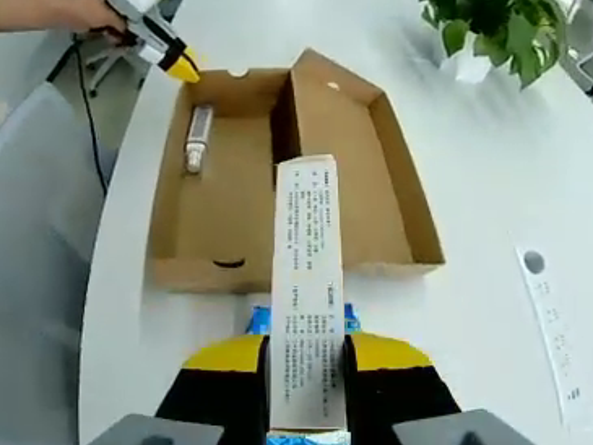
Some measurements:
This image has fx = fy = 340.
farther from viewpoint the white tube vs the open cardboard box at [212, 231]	white tube
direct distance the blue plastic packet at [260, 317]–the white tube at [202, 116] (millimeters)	309
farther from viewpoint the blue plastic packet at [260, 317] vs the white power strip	white power strip
